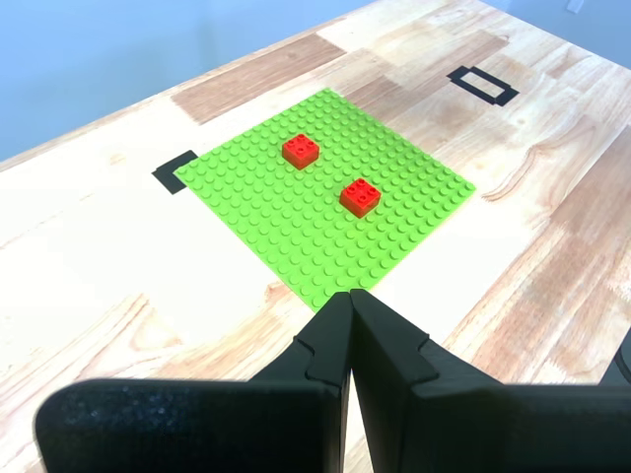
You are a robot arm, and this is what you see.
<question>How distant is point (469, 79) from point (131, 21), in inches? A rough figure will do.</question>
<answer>31 inches</answer>
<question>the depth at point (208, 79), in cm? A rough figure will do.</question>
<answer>56 centimetres</answer>
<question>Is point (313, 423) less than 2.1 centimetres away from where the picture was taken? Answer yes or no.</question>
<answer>no</answer>
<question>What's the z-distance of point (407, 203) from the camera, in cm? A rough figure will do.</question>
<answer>44 centimetres</answer>
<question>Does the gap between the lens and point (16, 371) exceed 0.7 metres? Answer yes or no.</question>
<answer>no</answer>
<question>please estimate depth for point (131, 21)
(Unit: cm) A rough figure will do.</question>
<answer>91 centimetres</answer>
